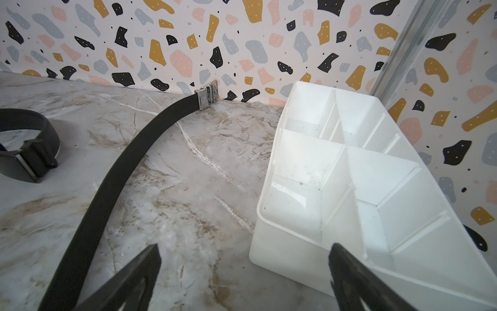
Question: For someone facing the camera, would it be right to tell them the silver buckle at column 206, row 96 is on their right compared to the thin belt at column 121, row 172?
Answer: no

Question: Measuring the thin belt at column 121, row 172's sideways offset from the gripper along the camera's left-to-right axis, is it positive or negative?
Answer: negative

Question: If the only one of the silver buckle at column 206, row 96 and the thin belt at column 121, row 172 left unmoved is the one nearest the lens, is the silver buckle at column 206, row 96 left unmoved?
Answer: no

